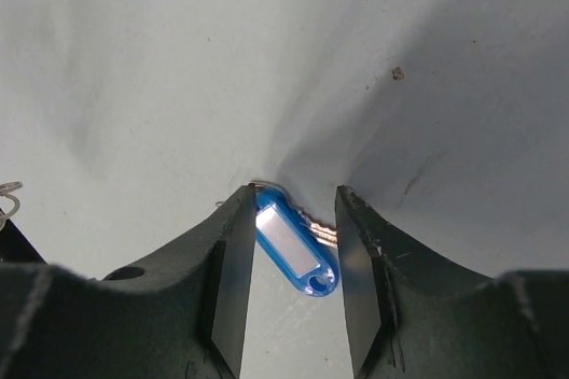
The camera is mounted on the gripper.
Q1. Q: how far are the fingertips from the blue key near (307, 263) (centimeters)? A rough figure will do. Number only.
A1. 3

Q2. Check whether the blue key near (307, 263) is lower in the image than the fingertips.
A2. yes

